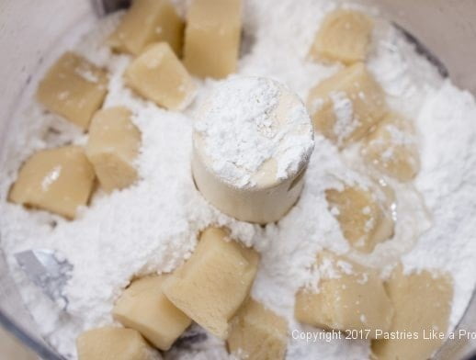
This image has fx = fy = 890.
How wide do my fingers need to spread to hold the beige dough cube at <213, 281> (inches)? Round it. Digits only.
1
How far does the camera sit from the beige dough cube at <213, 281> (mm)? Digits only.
318
